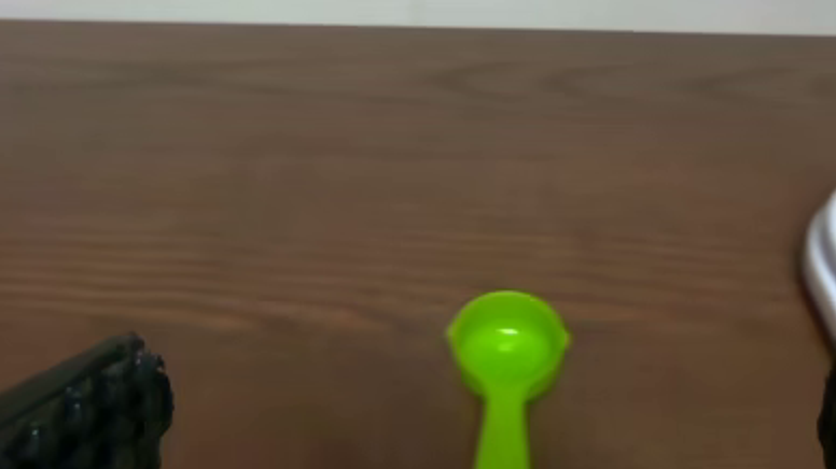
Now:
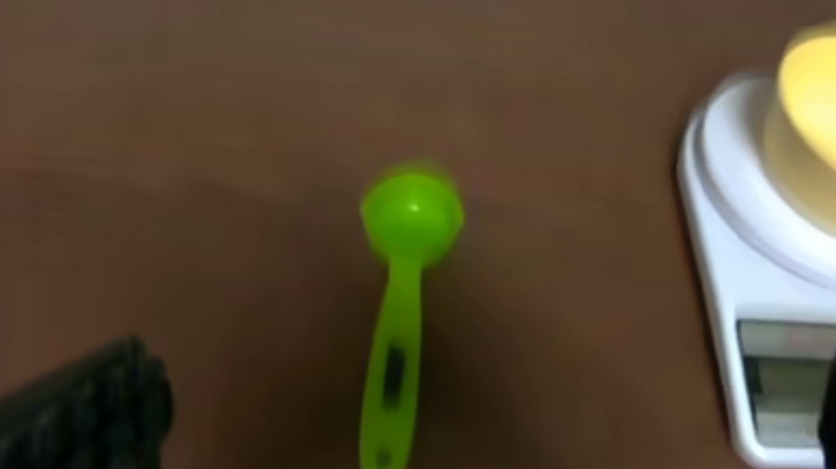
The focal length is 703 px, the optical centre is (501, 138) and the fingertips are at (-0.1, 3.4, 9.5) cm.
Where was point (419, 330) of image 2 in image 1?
[526, 466]
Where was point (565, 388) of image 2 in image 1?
out of view
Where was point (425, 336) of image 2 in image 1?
out of view
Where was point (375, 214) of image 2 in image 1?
[465, 341]
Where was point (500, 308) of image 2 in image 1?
[621, 442]
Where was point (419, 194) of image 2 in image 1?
[512, 318]
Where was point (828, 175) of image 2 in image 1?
out of view
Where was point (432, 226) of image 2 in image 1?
[531, 352]
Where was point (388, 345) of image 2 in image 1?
out of view
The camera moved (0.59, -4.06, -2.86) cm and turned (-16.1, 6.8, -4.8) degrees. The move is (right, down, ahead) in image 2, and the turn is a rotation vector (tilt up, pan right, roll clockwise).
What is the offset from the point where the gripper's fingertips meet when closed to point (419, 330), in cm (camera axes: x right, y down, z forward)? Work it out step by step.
In image 1: (526, 466)
Lens distortion: small
With the camera's turn undone = (526, 466) rotated by (16.1, -6.8, 4.8) degrees = (426, 247)
Disparity in y = 247 - 330 = -83 px
Pixels from centre = 247 - 138 = 109 px
Depth = (focal length * move down - pixels from centre * move ahead) / disparity = (703 * (-4.06) - 109 * (-2.86)) / (-83) = (-2854.18 - (-311.74)) / (-83) = -2542.44 / (-83) = 30.6 cm
Right of the camera = (x - centre x) * depth / focal length = (419 - 501) * 30.6 / 703 = -3.6 cm
Down from the camera = (y - centre y) * depth / focal length = (330 - 138) * 30.6 / 703 = 8.4 cm
From the fingertips = (right, down, depth) - fingertips = (-3.6, 8.4, 30.6) - (-0.1, 3.4, 9.5) = (-3.5, 5.0, 21.1) cm
Between the fingers? no
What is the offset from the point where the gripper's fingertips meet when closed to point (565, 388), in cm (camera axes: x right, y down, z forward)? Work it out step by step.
In image 1: out of view, so can't triangulate
Depth by eye ~ 31.1 cm
Right of the camera = (x - centre x) * depth / focal length = (565 - 501) * 31.1 / 703 = 2.8 cm
Down from the camera = (y - centre y) * depth / focal length = (388 - 138) * 31.1 / 703 = 11.1 cm
From the fingertips = (right, down, depth) - fingertips = (2.8, 11.1, 31.1) - (-0.1, 3.4, 9.5) = (2.9, 7.7, 21.6) cm
Between the fingers? no
